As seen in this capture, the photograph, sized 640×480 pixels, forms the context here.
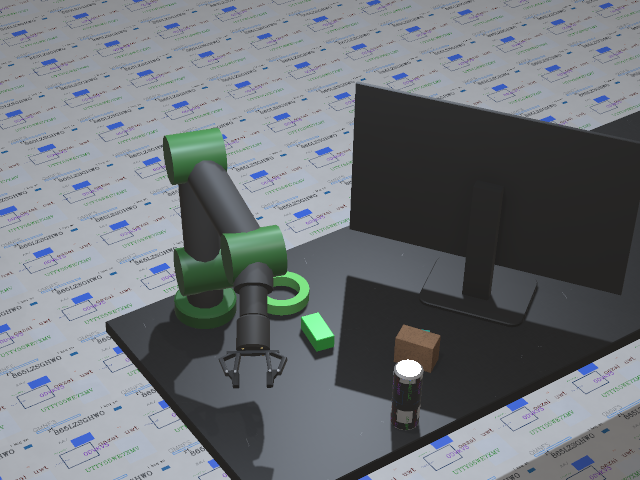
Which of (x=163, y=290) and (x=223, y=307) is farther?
(x=163, y=290)

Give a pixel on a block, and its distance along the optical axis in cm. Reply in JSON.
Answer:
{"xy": [317, 332], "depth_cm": 274.8}

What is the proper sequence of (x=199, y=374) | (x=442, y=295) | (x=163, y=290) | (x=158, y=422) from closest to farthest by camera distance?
(x=199, y=374) → (x=442, y=295) → (x=158, y=422) → (x=163, y=290)

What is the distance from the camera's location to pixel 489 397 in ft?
8.710

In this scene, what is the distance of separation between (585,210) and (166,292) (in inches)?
64.80

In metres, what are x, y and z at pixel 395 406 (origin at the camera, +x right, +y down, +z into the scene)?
(0.138, 0.303, 2.551)

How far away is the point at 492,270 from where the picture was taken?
2.835 m

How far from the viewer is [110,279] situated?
4059 millimetres

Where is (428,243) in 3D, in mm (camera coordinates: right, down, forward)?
(223, 7, 2874)

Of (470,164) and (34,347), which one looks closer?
(470,164)

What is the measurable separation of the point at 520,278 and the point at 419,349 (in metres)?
0.361

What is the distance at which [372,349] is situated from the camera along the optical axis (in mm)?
2756

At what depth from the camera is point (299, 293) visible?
285.2 cm

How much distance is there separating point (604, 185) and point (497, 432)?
1.128m

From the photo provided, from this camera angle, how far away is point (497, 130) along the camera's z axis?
8.726 feet

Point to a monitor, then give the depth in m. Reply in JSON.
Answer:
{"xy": [492, 199], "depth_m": 2.721}

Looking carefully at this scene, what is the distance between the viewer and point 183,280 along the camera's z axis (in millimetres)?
2721

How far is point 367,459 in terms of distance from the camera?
2519 millimetres

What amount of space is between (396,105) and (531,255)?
0.410 m
